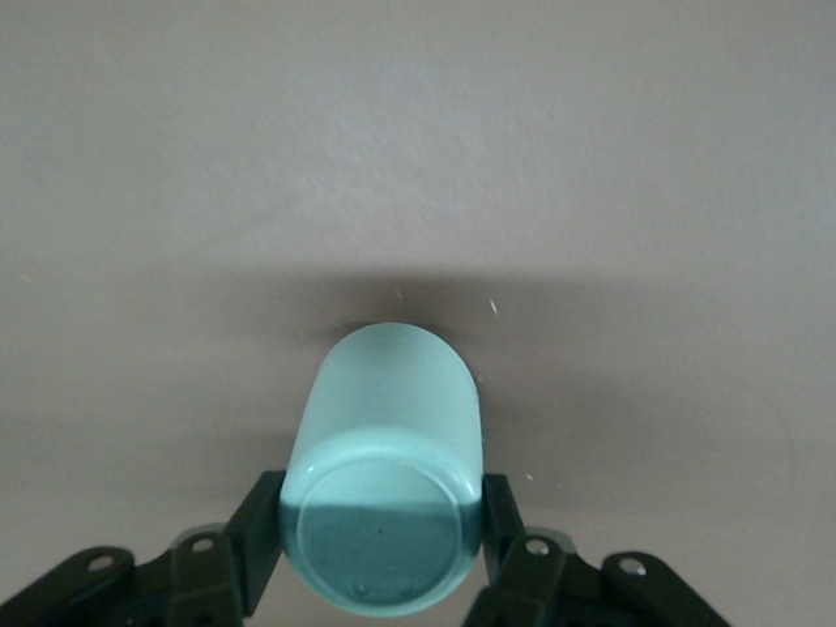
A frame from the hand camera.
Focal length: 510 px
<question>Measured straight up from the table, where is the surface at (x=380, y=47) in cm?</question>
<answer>~0.0 centimetres</answer>
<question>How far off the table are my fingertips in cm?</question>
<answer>~5.9 centimetres</answer>
